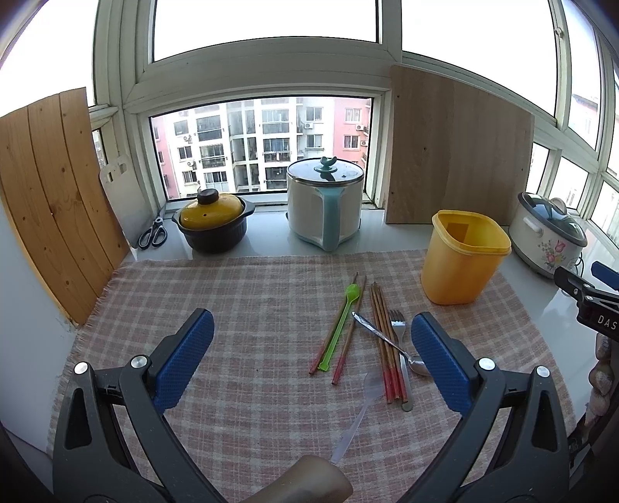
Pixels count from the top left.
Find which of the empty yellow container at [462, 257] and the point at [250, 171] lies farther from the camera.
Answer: point at [250, 171]
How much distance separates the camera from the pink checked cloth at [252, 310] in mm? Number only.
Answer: 378
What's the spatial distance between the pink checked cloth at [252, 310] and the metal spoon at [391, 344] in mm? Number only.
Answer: 228
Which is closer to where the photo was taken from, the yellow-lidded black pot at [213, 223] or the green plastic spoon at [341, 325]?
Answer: green plastic spoon
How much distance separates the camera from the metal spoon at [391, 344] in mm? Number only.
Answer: 314
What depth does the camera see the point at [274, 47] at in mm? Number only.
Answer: 401
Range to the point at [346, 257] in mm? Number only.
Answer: 489
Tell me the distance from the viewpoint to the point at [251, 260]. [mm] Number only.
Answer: 477
